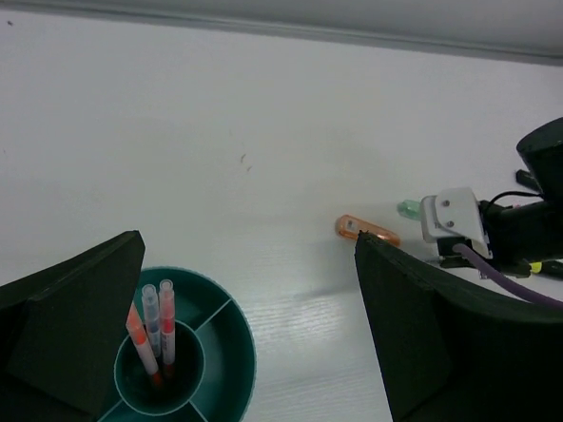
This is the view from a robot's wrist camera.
In the left-right direction, how far is the orange highlighter at (348, 224) from the fingers? Answer in mm.
It's 116 mm to the right.
I need to know whether the teal divided bowl at (211, 388) is less than 100 mm from the hand's fingertips. Answer yes or no.
no
gripper pushed 400 mm where it points... still short of the orange highlighter at (348, 224)? Answer yes or no.
no
